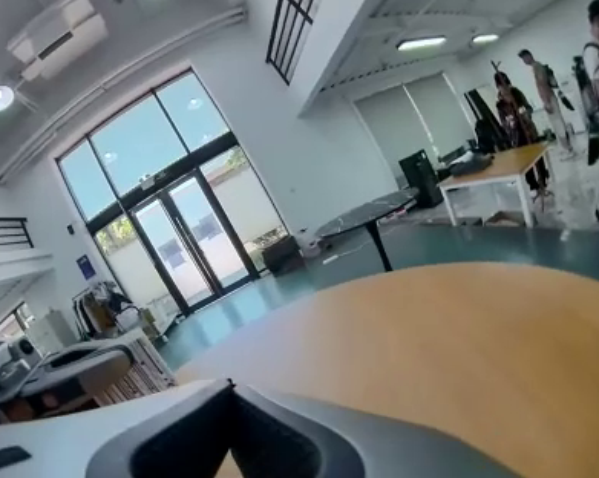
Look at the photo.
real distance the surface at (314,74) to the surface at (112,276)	4.66 m
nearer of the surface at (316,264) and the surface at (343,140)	The surface at (316,264)
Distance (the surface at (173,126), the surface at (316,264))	3.46 m
